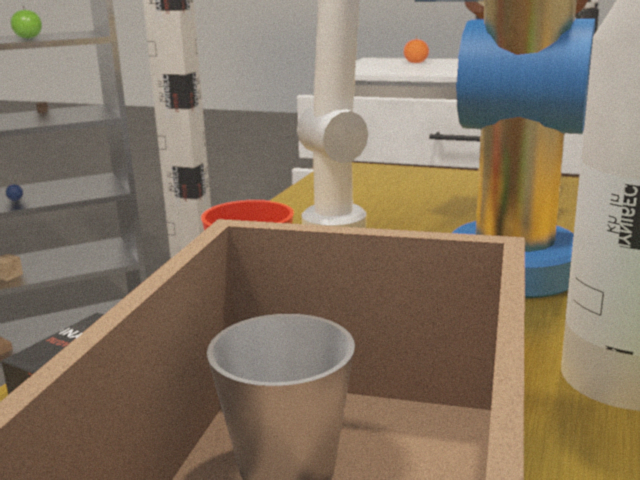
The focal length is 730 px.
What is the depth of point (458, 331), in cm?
46.6
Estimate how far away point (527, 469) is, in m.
0.428
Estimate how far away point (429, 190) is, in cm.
96.0
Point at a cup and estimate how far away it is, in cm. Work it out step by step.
Position in the image: (283, 412)
Opposite edges: (218, 397), (346, 397)
Apparent span = 346 − 218 = 128 px
Physical span ≈ 6.9 cm
Distance = focal length × physical span ÷ apparent span = 730 × 6.9 ÷ 128 = 39.4 cm
